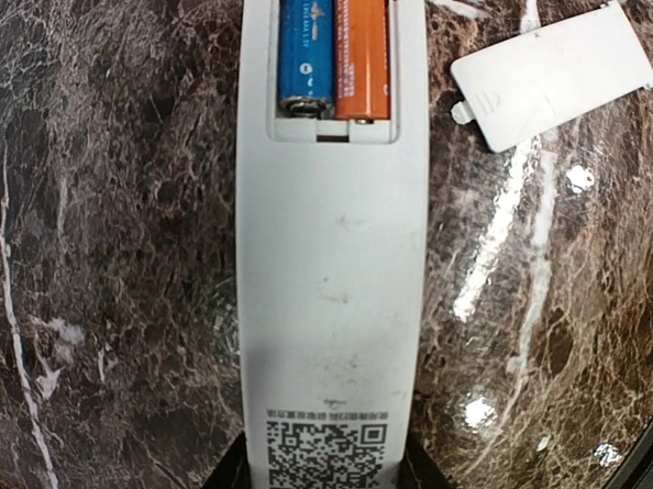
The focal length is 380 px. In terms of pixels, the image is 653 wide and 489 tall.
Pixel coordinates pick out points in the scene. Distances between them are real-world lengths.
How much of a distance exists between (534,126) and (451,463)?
94 mm

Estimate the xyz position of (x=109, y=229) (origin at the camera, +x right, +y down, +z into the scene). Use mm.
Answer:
(-61, -5, 95)

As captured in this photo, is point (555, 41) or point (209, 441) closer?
point (555, 41)

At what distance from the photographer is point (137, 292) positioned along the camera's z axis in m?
0.096

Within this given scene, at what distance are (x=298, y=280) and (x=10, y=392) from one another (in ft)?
0.479

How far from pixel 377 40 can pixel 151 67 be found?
6.3cm

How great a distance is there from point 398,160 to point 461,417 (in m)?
0.072

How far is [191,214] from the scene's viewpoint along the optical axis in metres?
0.092

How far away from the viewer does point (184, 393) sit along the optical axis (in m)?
0.099

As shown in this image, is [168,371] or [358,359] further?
[168,371]

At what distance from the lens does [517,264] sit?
8.5cm

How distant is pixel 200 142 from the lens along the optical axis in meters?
0.089

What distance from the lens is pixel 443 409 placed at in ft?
0.301

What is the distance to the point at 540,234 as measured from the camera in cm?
8.4

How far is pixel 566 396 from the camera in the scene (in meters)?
0.088

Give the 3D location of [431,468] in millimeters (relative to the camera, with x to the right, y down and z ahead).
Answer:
(23, 48, 69)

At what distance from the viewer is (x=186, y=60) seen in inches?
3.41

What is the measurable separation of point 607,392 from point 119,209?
15.3 centimetres

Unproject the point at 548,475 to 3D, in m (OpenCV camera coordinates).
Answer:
(0.072, 0.074, 0.092)

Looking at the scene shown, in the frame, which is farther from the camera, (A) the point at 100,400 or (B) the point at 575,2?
(A) the point at 100,400

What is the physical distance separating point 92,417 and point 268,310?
9.4cm
